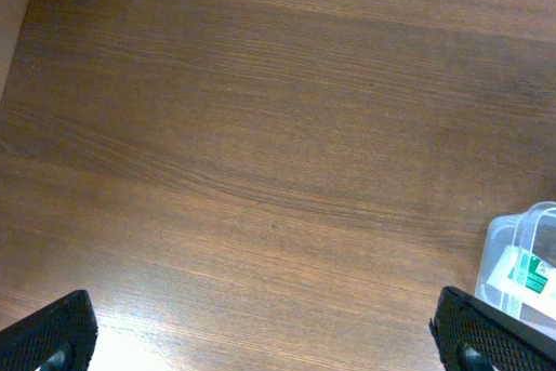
- Could you estimate how far the container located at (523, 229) is from the fingertips of the gripper? No need to be exact.
- 35 cm
